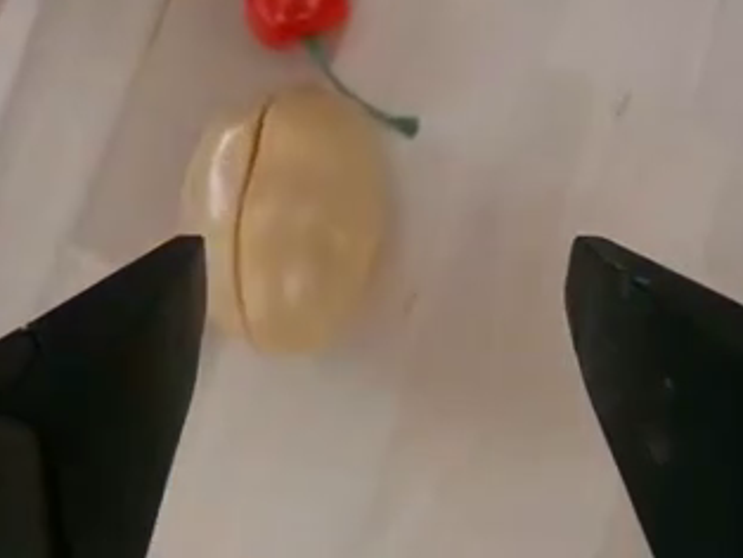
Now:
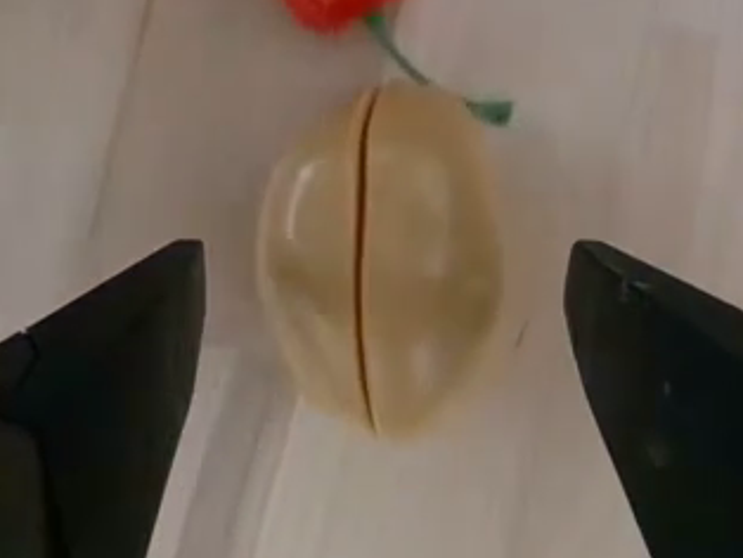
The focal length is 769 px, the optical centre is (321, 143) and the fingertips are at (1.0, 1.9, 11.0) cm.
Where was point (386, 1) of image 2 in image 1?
[322, 29]
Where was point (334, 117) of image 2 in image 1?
[253, 103]
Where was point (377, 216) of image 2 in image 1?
[262, 174]
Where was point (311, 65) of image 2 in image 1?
[263, 74]
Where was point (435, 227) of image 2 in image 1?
[310, 189]
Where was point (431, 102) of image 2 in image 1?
[329, 100]
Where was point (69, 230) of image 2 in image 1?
[76, 188]
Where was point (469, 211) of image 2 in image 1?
[343, 183]
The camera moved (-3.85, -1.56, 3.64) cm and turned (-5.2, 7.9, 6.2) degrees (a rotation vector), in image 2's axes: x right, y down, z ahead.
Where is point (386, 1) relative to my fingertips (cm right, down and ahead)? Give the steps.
Same point in image 1: (322, 29)
Lens distortion: small
With the camera's turn undone = (322, 29) rotated by (5.2, -7.9, -6.2) degrees = (198, -39)
Shift in x = 198 − 386 = -188 px
Pixels from centre = 198 − 321 = -123 px
Depth = (focal length × move right − pixels from centre × move ahead) ÷ shift = (769 × (-3.85) − (-123) × 3.64) ÷ (-188) = (-2960.65 − (-447.72)) ÷ (-188) = -2512.93 ÷ (-188) = 13.4 cm
Right of the camera = (x − centre x) × depth ÷ focal length = (386 − 321) × 13.4 ÷ 769 = 1.1 cm
Down from the camera = (y − centre y) × depth ÷ focal length = (1 − 143) × 13.4 ÷ 769 = -2.5 cm
From the fingertips = (right, down, depth) − fingertips = (1.1, -2.5, 13.4) − (1.0, 1.9, 11.0) = (0.1, -4.4, 2.4) cm
Would the fingertips close on that exact spot? no
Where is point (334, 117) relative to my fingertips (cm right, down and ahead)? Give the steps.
Same point in image 1: (253, 103)
Lens distortion: small
With the camera's turn undone = (253, 103) rotated by (5.2, -7.9, -6.2) degrees = (135, 45)
Shift in x = 135 − 334 = -199 px
Pixels from centre = 135 − 321 = -186 px
Depth = (focal length × move right − pixels from centre × move ahead) ÷ shift = (769 × (-3.85) − (-186) × 3.64) ÷ (-199) = (-2960.65 − (-677.04)) ÷ (-199) = -2283.61 ÷ (-199) = 11.5 cm
Right of the camera = (x − centre x) × depth ÷ focal length = (334 − 321) × 11.5 ÷ 769 = 0.2 cm
Down from the camera = (y − centre y) × depth ÷ focal length = (117 − 143) × 11.5 ÷ 769 = -0.4 cm
From the fingertips = (right, down, depth) − fingertips = (0.2, -0.4, 11.5) − (1.0, 1.9, 11.0) = (-0.8, -2.3, 0.5) cm
Would the fingertips close on that exact spot? no
